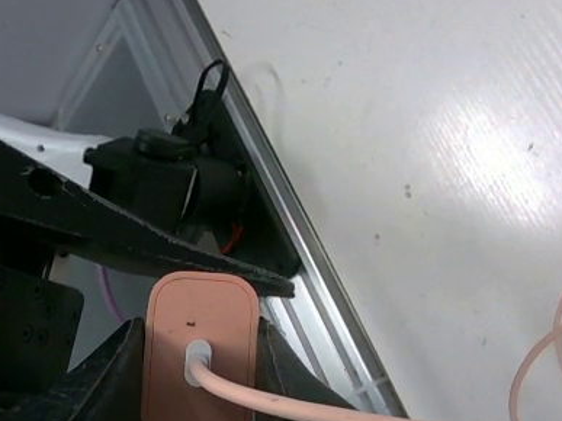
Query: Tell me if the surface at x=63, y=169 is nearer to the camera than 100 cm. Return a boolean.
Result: True
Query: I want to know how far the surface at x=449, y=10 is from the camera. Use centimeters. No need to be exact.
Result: ~40 cm
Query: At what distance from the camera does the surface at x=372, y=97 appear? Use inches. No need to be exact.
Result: ~17 in
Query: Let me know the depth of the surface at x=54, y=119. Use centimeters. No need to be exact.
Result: ~76 cm
